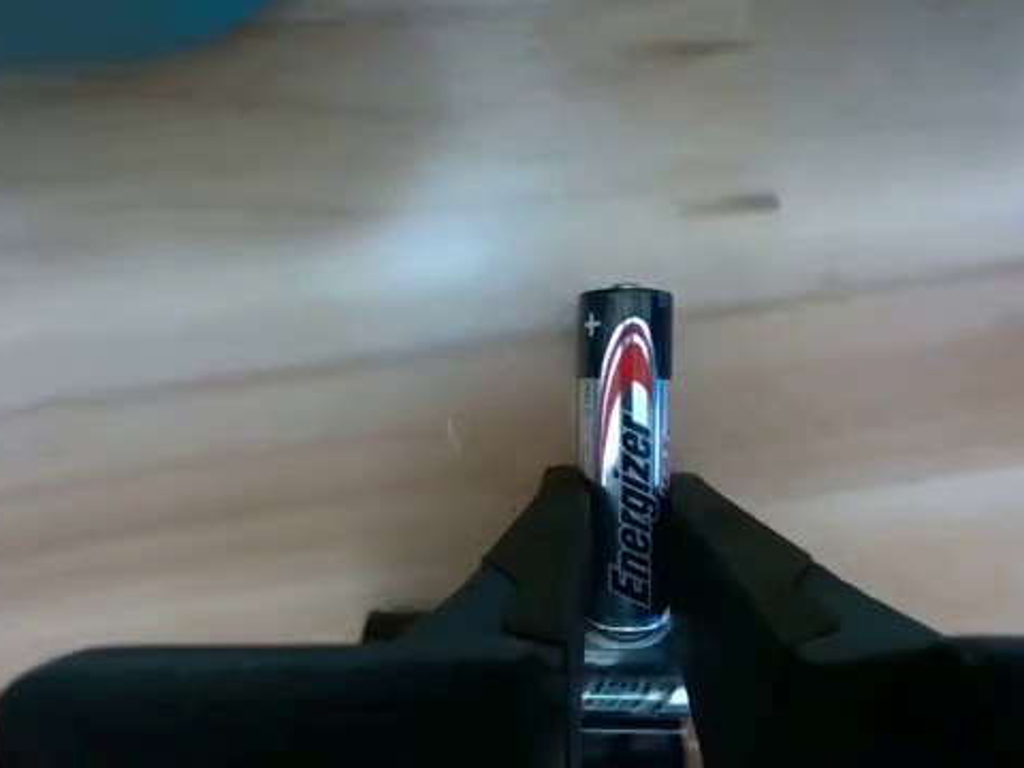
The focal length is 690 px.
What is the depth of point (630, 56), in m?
0.098
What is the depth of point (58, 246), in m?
0.094
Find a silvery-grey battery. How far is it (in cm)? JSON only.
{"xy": [624, 310], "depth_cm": 8.8}
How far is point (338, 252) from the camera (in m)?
0.097
